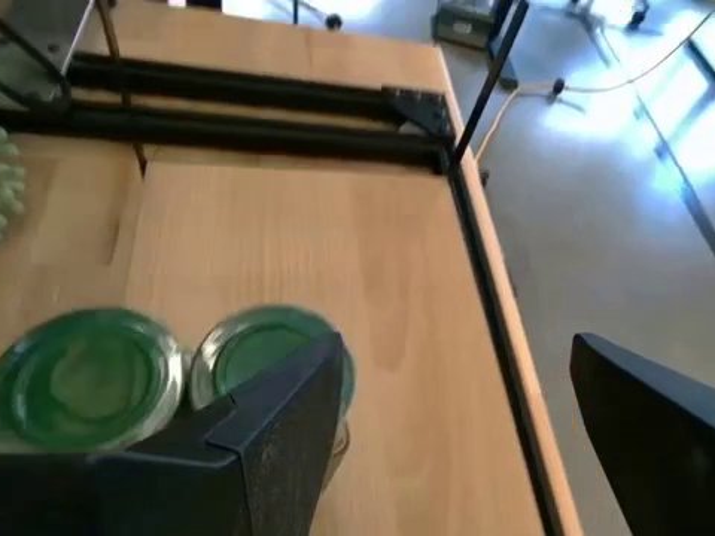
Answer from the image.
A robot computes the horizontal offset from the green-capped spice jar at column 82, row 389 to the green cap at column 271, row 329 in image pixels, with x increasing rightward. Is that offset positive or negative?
positive
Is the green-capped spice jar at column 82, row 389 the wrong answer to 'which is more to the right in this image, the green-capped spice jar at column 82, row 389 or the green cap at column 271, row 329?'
yes
